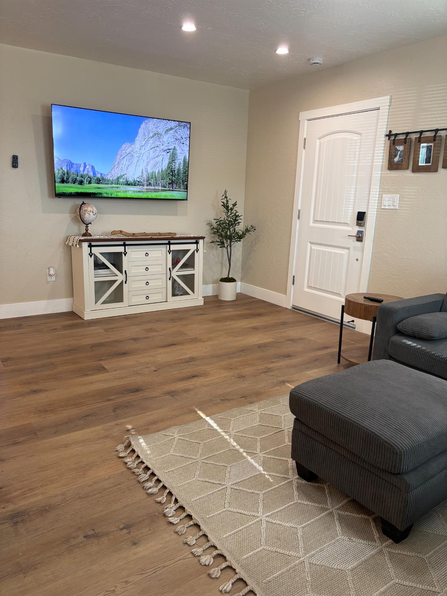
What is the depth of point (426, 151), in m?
3.471
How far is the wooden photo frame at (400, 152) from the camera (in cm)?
367.7
